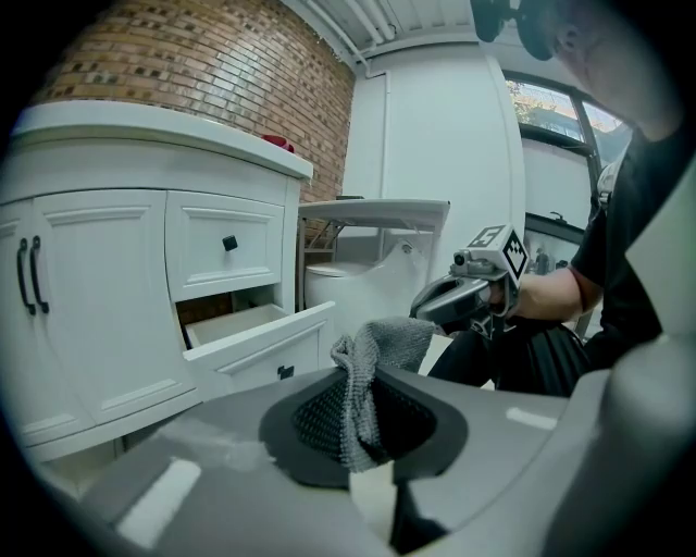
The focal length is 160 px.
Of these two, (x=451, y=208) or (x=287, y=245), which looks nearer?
(x=287, y=245)

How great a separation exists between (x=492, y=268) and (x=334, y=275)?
0.648 meters

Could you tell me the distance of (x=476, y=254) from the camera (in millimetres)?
205

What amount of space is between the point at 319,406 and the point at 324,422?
1.4 centimetres

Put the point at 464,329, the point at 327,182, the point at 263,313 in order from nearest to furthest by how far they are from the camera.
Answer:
the point at 464,329
the point at 263,313
the point at 327,182

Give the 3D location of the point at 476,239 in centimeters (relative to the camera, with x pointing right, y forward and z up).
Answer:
(21.0, 23.3, 7.0)

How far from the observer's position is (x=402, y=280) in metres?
0.734

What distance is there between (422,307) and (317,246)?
1.015 metres

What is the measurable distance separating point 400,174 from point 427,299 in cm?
136.7

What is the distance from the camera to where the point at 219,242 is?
0.997ft

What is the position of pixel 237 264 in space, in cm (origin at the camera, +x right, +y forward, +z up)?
(-27.9, 35.5, 4.1)

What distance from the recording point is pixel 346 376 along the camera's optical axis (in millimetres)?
89

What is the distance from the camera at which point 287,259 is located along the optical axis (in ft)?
1.573

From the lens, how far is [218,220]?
290mm

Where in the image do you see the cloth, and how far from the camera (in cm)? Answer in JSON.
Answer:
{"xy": [364, 374], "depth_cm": 8.8}

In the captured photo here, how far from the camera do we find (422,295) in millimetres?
228

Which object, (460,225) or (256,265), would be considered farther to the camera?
(460,225)

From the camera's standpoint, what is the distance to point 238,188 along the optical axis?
0.309 metres
